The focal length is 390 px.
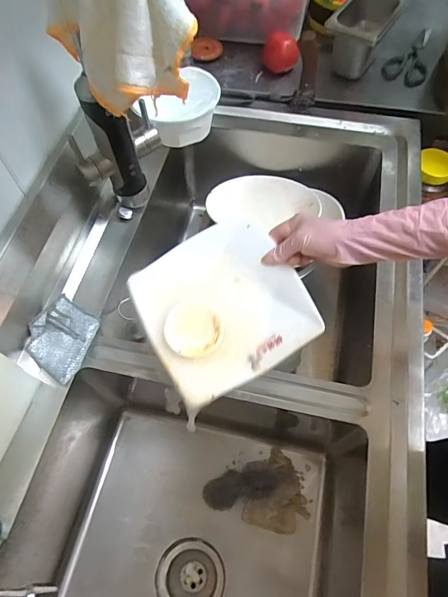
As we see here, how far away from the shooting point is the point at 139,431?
75.5 cm

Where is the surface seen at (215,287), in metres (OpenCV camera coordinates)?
(-0.011, -0.014, 0.526)

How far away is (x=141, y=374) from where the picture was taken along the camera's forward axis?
0.550 metres

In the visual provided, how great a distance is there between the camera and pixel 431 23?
0.932 metres

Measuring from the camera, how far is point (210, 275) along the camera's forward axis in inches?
20.83

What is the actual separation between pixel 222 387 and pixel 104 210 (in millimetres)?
432

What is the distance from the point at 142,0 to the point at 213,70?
1.879 feet

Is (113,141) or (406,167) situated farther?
(406,167)

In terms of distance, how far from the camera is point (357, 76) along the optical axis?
31.80 inches

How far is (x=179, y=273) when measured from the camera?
0.531 metres

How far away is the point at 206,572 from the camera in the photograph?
668 millimetres

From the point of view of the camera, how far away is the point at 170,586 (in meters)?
0.649

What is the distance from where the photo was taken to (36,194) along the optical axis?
1.922 ft

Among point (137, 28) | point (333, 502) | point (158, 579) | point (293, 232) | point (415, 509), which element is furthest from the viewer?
point (333, 502)

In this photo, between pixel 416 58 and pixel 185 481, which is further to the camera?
pixel 416 58

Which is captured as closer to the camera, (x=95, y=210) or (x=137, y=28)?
(x=137, y=28)

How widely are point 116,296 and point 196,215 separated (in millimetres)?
420

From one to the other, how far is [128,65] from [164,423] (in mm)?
606

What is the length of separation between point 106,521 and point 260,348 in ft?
1.448

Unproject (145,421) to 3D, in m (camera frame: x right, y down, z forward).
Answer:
(-0.152, 0.240, 0.764)

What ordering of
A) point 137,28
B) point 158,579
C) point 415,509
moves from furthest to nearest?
point 158,579 > point 415,509 > point 137,28

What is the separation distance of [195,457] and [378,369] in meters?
0.382

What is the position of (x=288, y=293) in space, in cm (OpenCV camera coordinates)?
(8.3, -0.6, 50.2)
